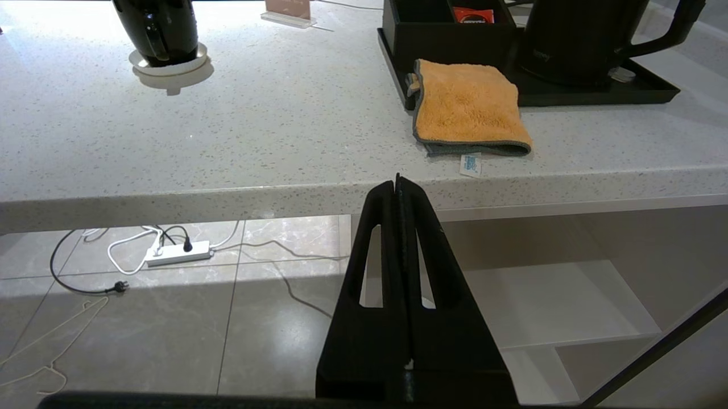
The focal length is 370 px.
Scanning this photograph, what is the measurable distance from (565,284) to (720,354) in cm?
23.4

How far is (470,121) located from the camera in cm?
37.8

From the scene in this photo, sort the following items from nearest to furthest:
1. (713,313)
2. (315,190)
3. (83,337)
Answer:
(315,190), (713,313), (83,337)

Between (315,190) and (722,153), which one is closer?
(315,190)

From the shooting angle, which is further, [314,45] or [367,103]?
[314,45]

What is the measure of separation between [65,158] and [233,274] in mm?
1032

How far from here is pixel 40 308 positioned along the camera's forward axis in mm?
1203

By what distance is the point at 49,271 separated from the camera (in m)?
1.294

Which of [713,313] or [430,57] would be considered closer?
[430,57]

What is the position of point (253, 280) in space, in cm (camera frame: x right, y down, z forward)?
(-40.0, 27.3, 129.2)

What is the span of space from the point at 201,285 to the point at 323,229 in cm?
49.0

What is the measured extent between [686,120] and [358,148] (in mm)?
387

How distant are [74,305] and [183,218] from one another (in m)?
1.267

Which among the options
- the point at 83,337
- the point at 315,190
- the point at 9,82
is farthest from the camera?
the point at 83,337

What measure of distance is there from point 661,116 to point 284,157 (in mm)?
436

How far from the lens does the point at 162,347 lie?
3.686 ft

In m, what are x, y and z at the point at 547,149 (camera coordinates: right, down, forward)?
(0.183, -0.056, 0.361)

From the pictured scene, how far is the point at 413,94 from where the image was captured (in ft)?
1.317

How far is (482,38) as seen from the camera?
46.1 cm

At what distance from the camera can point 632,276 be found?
70.6cm

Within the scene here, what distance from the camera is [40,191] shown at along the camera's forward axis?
305 mm

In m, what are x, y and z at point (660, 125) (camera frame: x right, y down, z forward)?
(0.334, -0.089, 0.402)

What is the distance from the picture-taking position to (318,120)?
397 millimetres
